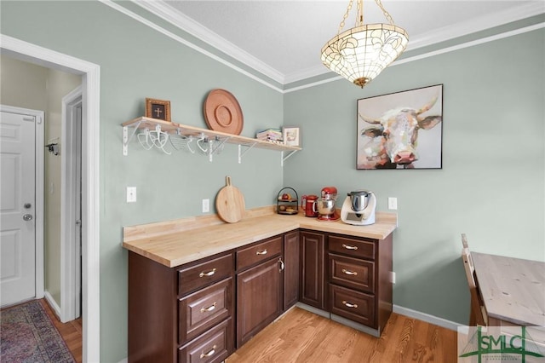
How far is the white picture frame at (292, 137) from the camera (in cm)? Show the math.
Edges: (291, 126), (291, 146)
Actual span ~ 24.3 cm
Apparent span = 146 - 126 = 20 px
Focal length ~ 240 px
Depth = focal length * actual span / apparent span = 240 * 24.3 / 20 = 291.6 cm
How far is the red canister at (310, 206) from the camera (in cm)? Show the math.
Edges: (311, 194), (311, 217)
Actual span ~ 25.3 cm
Apparent span = 217 - 194 = 23 px
Depth = focal length * actual span / apparent span = 240 * 25.3 / 23 = 264.0 cm
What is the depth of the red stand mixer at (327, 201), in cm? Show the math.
Edges: (326, 187), (328, 220)
Actual span ~ 35.2 cm
Apparent span = sqrt((328 - 326)**2 + (220 - 187)**2) = 33 px
Depth = focal length * actual span / apparent span = 240 * 35.2 / 33 = 256.0 cm
